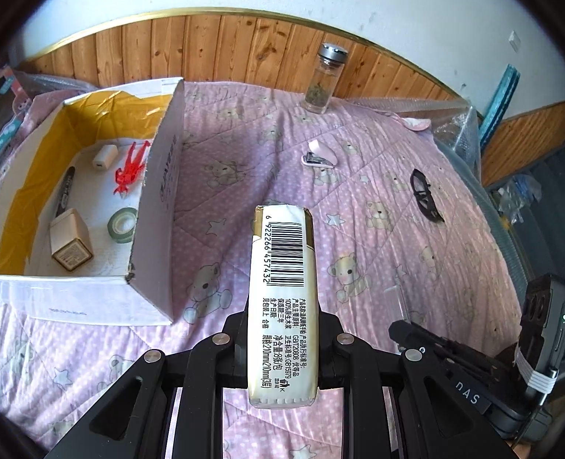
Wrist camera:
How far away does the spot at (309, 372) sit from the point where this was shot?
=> 64 mm.
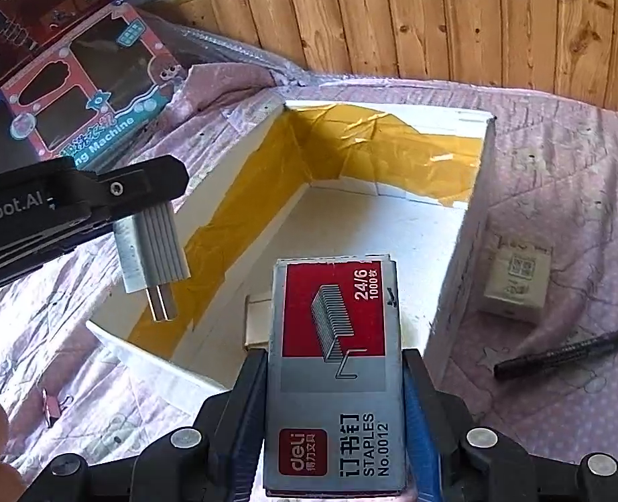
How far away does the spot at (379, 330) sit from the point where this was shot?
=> 112 mm.
